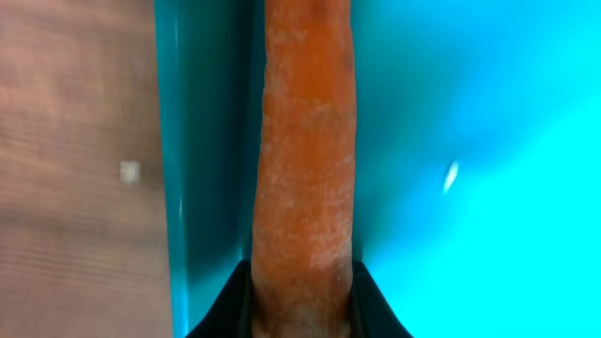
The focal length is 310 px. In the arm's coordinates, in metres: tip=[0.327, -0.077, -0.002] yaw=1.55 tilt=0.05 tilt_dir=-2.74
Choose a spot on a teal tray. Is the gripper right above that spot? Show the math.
Teal tray: at (479, 69)
Spot straight below the gripper: (299, 265)
Gap right in the image ≈ 0.042 m
Gap up in the image ≈ 0.063 m
Image right, in the arm's axes = (cos(yaw), sin(yaw)) = (cos(1.55), sin(1.55)) = (0.021, 1.000)
Image up, in the arm's axes = (-sin(yaw), cos(yaw)) = (-1.000, 0.021)
Move = gap right × image right + gap up × image up = 0.042 × (0.021, 1.000) + 0.063 × (-1.000, 0.021) = (-0.062, 0.043) m
New position = tip + move = (0.327, -0.077) + (-0.062, 0.043) = (0.265, -0.034) m
Length of the move = √((-0.062)² + 0.043²) = 0.075 m
Lined up (within 0.02 m)? 0.075 ≥ 0.02, so no
